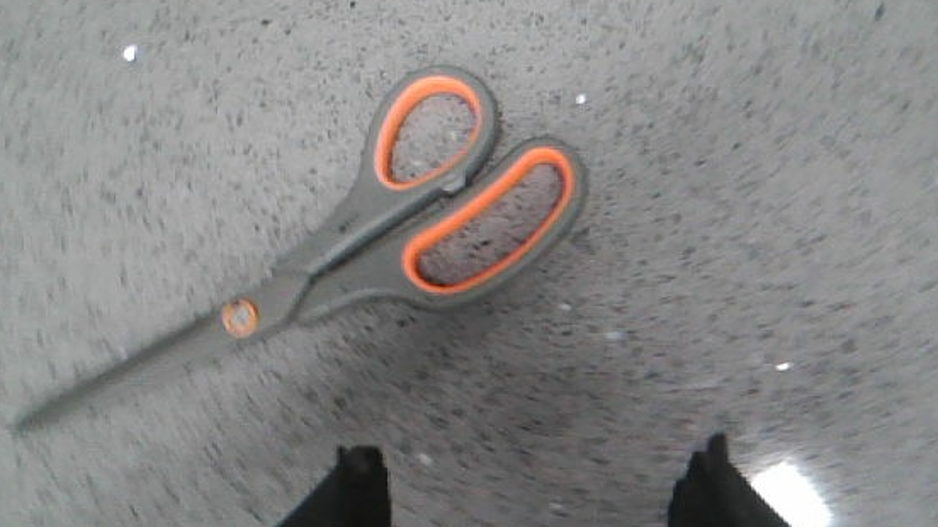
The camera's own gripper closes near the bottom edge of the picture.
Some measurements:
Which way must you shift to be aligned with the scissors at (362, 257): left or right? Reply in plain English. Hmm, left.
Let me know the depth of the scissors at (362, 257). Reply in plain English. Its depth is about 27.0cm.
